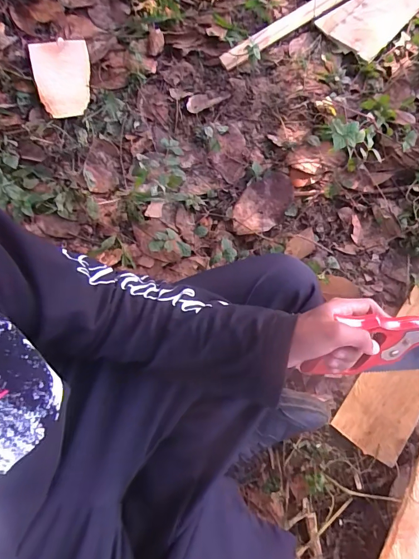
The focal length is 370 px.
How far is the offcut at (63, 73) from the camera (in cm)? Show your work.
Edge pixels: (59, 38), (59, 118)
True size: about 17.8 cm
Apparent size = 118 - 38 = 80 px
Distance from the camera = focal length * true size / apparent size = 370 * 17.8 / 80 = 82.3 cm
